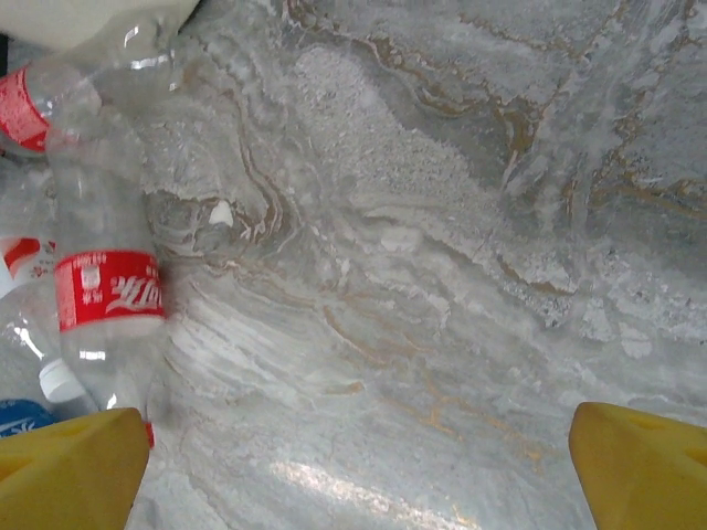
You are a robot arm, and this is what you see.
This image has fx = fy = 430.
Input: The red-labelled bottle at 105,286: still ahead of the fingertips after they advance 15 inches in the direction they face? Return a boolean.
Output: false
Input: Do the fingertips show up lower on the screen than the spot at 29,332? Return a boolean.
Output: true
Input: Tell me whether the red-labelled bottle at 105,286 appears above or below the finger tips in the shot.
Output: above
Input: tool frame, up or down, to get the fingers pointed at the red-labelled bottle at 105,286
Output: down
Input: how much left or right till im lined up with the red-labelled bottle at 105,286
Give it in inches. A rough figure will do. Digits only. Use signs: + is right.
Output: -6
